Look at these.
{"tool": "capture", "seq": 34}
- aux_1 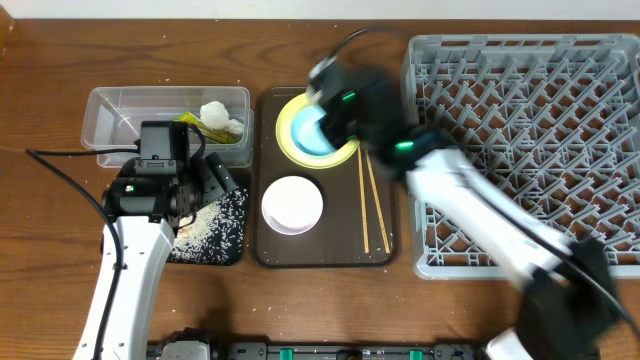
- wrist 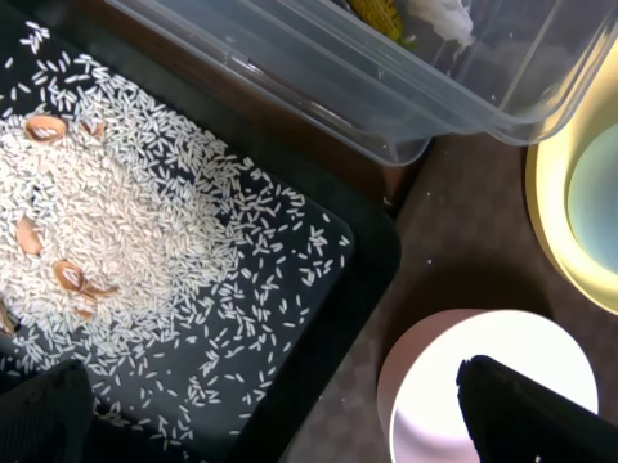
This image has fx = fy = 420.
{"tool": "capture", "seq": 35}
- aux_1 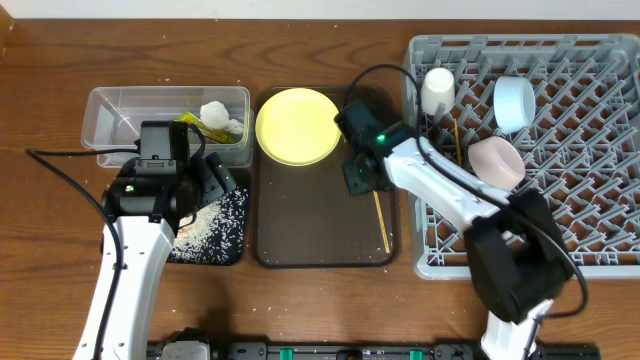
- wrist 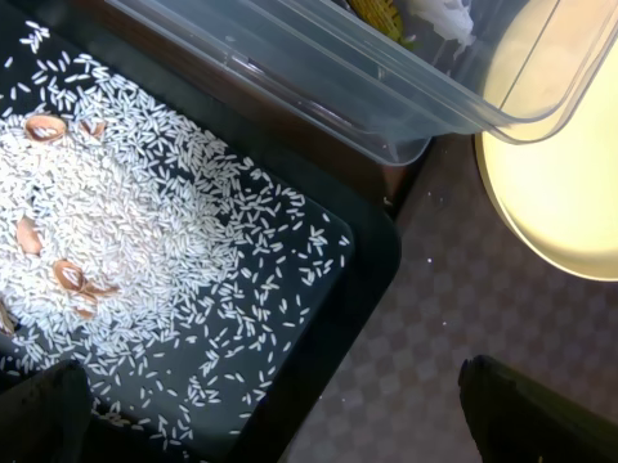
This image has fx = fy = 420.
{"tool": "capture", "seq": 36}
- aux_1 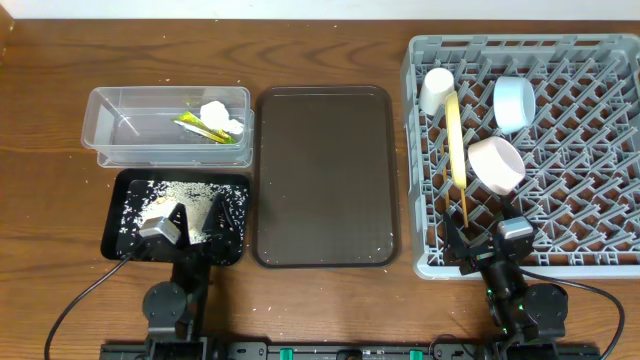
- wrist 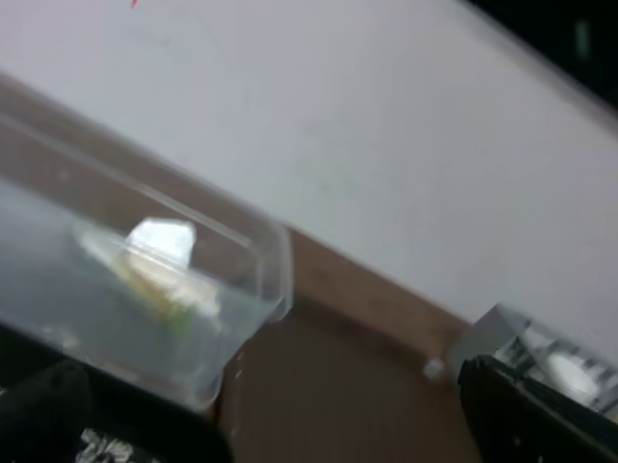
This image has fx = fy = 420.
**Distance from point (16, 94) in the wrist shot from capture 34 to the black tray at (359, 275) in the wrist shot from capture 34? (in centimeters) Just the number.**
20.6

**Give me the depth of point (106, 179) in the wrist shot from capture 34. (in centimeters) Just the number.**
21.3

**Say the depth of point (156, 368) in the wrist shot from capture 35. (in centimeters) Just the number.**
22.7

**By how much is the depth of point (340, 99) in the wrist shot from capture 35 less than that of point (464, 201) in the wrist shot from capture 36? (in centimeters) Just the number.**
42.7

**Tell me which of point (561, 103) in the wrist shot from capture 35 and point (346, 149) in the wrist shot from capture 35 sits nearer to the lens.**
point (561, 103) in the wrist shot from capture 35

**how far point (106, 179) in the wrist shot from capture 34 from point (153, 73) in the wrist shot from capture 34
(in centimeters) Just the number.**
6.0

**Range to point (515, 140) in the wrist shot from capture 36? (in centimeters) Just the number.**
60.9

